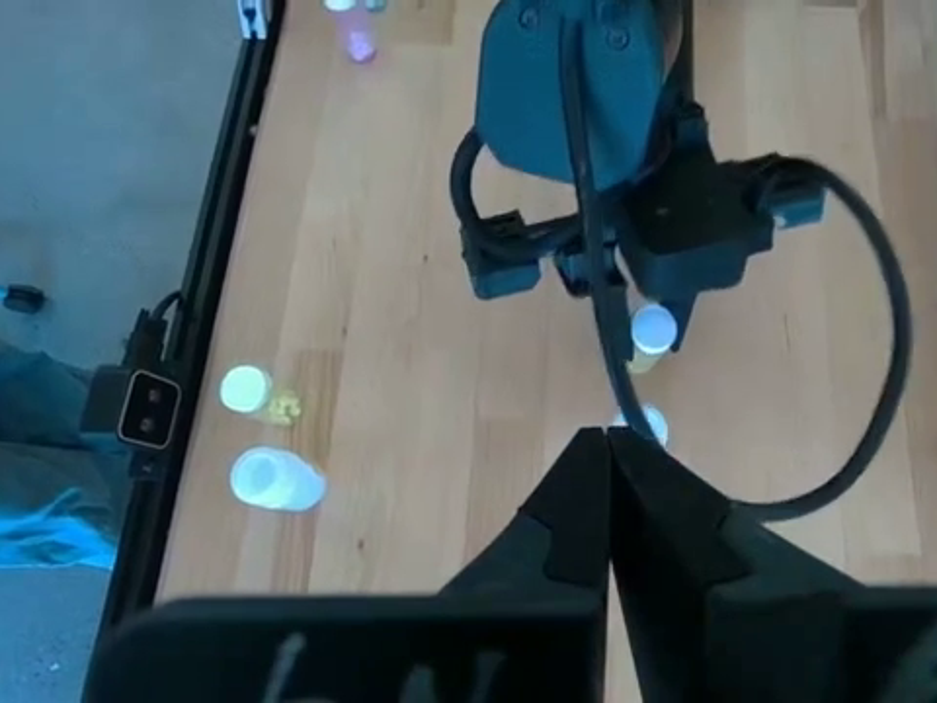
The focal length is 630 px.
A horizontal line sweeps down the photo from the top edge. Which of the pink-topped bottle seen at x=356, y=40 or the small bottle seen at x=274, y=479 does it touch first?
the pink-topped bottle
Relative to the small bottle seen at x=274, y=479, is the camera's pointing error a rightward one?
yes
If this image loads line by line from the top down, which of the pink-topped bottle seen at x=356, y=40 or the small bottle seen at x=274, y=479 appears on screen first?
the pink-topped bottle
